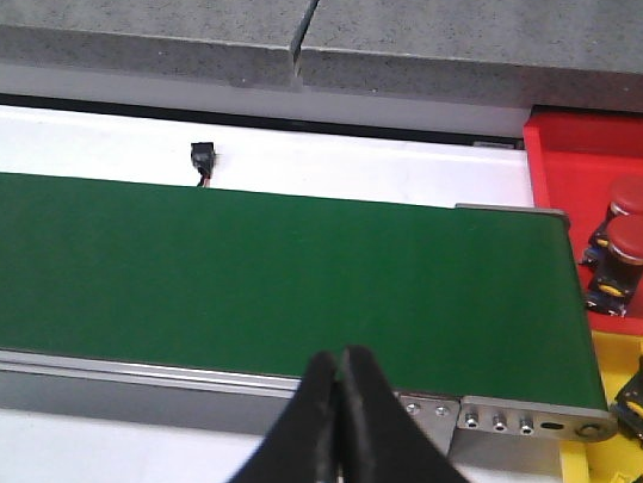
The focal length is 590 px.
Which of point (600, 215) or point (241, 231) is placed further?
point (600, 215)

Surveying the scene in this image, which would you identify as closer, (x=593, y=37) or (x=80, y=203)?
(x=80, y=203)

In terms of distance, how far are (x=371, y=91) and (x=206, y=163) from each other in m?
0.168

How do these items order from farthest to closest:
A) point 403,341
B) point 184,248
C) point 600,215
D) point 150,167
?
point 150,167
point 600,215
point 184,248
point 403,341

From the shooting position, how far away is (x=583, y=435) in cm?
30.9

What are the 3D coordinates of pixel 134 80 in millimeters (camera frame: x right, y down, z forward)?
(-186, -160, 591)

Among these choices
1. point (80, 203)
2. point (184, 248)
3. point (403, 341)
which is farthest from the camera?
point (80, 203)

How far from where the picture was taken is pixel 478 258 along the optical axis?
0.379 metres

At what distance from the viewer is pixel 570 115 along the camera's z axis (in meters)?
0.534

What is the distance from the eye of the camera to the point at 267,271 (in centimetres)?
37.4

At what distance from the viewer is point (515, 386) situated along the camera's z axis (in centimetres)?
31.4

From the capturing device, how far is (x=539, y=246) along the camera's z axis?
0.385 metres

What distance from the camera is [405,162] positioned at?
0.560 metres

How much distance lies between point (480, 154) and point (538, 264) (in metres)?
0.216

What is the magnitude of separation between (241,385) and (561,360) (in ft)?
0.582

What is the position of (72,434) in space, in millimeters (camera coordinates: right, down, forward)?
(-156, 121, 378)

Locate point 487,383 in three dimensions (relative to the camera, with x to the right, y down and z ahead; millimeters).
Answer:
(89, 76, 316)

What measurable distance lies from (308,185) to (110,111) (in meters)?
0.242

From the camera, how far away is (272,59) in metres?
0.532

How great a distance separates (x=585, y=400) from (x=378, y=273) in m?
0.135

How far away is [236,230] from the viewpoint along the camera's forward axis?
39.9 cm

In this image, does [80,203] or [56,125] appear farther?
[56,125]

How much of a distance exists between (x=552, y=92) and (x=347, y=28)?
195mm
